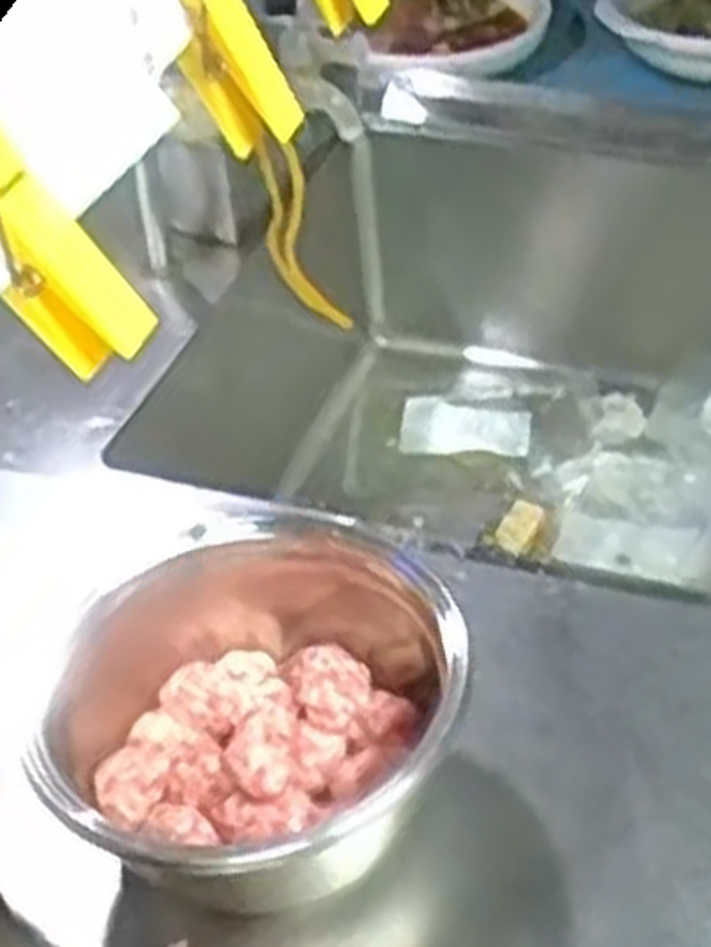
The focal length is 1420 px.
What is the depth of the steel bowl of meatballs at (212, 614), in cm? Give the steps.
Endpoints: (337, 519), (153, 884)
Real size ≈ 21.1 cm
Size in pixels = sqrt((337 - 153)^2 + (884 - 519)^2) = 409 px
Depth = focal length * real size / size in pixels = 1420 * 21.1 / 409 = 73.3 cm
